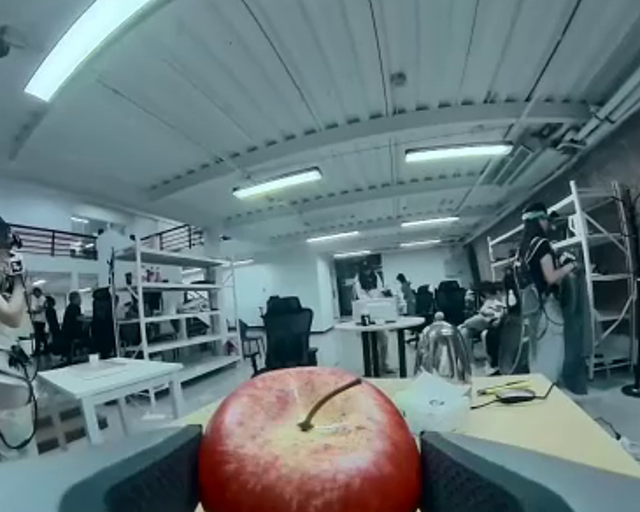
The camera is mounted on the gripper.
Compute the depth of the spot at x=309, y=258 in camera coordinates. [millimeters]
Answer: Approx. 5304 millimeters.
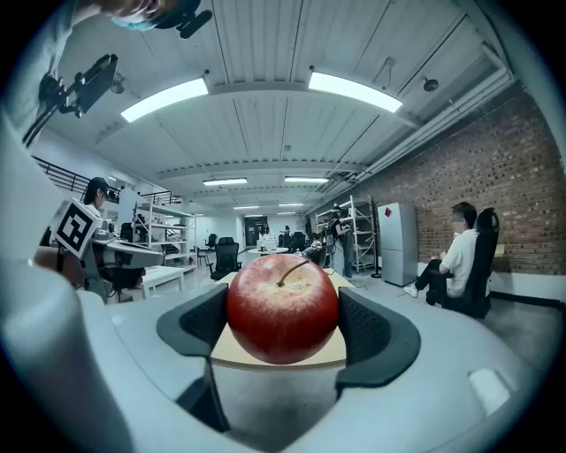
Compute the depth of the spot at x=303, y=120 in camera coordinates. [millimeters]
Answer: Approx. 1810 millimeters.
